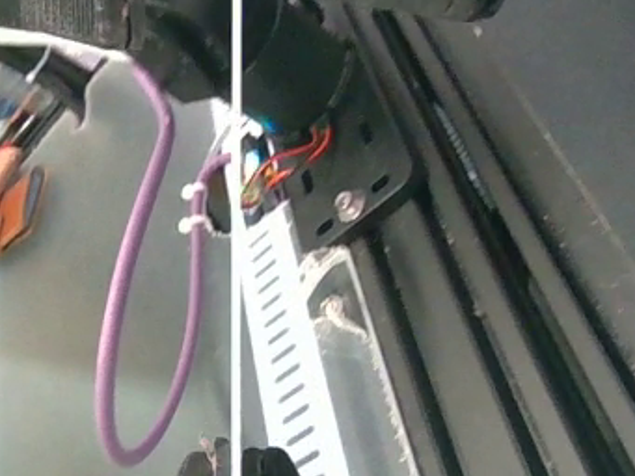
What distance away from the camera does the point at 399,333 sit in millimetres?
309

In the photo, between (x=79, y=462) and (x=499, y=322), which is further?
(x=79, y=462)

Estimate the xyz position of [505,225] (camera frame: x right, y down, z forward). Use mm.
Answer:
(74, -5, 305)

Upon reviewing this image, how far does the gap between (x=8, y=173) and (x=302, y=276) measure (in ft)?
1.573

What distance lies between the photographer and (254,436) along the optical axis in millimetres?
345

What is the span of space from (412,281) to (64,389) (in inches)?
11.81

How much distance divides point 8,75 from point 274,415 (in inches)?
20.46

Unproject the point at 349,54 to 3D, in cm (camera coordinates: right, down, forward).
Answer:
(1.6, -9.6, 38.6)

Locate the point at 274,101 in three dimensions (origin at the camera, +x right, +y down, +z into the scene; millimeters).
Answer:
(-22, -68, 365)

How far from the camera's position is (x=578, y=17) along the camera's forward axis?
1.039 ft

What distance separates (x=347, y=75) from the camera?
1.254 ft

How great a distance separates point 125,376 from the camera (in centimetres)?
45.2

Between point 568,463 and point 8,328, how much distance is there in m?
0.518

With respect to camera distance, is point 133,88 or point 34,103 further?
point 34,103

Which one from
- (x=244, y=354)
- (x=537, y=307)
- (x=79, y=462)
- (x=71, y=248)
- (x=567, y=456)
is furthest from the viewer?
(x=71, y=248)

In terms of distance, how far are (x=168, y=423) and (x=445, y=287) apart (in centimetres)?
17.8

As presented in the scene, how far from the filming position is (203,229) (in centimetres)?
44.2

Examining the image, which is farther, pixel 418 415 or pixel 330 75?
pixel 330 75

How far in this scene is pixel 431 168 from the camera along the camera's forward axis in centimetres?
33.7

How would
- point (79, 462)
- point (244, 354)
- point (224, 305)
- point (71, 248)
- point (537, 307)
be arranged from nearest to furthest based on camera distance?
point (537, 307) → point (244, 354) → point (224, 305) → point (79, 462) → point (71, 248)

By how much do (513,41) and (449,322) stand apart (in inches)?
5.19

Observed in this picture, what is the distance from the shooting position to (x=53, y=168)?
68.9 cm

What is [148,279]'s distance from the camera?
0.480 metres
